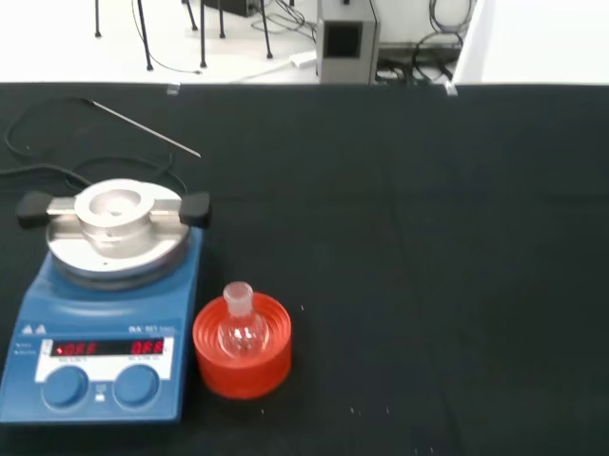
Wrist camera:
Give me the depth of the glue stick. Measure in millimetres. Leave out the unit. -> not in this picture
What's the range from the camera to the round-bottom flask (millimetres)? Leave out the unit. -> 552
